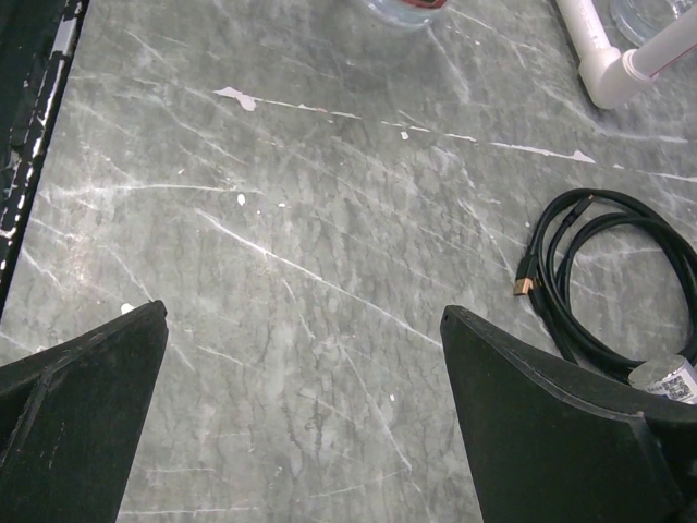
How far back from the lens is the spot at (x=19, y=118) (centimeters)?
30.6 cm
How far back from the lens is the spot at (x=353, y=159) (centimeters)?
36.5 cm
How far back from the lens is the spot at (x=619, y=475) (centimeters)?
6.3 cm
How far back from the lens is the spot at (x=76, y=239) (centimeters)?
29.6 cm
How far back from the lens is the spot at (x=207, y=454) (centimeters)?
28.2 cm
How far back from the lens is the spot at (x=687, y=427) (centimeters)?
5.2 cm
